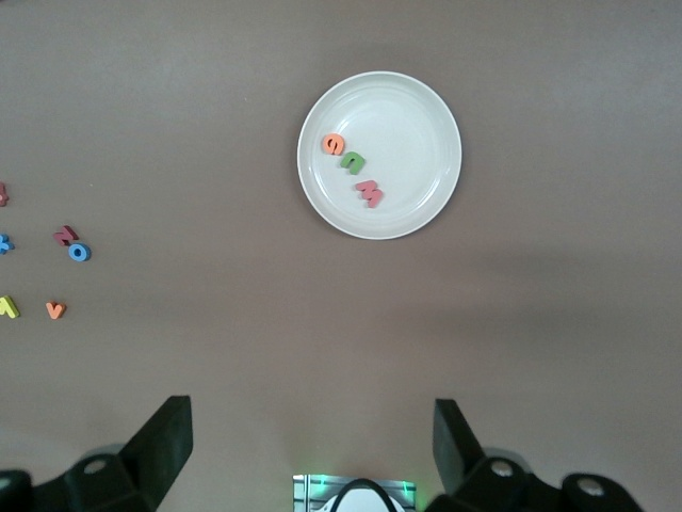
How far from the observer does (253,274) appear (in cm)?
57.1

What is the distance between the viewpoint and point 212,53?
499mm

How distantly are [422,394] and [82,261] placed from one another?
0.524m

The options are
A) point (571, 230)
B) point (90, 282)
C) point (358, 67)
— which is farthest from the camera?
point (90, 282)

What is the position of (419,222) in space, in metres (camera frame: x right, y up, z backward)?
(0.095, 0.044, -0.521)

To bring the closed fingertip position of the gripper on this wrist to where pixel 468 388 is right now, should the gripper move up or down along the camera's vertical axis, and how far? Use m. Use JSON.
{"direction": "down", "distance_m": 0.131}

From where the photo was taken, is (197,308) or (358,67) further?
(197,308)

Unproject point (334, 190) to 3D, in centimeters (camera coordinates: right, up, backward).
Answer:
(-1.2, 8.6, -52.9)

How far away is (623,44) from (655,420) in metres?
0.517

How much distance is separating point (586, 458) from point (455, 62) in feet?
1.970

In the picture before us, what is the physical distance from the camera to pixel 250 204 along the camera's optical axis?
0.545 meters

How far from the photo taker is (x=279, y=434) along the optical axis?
0.637 m

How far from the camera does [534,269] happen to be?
1.797 ft

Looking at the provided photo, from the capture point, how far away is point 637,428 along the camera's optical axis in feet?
1.973

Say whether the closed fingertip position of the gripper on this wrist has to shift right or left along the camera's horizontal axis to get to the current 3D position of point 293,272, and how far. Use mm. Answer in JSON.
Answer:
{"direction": "left", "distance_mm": 58}

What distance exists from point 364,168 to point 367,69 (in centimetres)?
11.6

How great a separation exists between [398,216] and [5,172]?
529mm

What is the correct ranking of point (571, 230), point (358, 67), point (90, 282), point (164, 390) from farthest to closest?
point (164, 390), point (90, 282), point (571, 230), point (358, 67)

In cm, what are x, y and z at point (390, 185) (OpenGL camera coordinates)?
(6.0, 9.2, -52.6)

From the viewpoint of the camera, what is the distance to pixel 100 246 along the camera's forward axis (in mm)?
572

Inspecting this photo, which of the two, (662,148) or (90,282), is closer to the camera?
(662,148)

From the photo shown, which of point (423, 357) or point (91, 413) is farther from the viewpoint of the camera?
point (91, 413)

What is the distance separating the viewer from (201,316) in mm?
592

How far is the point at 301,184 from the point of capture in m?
0.535

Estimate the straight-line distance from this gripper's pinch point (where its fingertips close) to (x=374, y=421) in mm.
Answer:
498

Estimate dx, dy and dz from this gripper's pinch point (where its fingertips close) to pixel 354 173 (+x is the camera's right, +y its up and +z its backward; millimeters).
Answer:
(24, 166, -357)

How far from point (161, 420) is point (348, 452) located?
57.3 cm
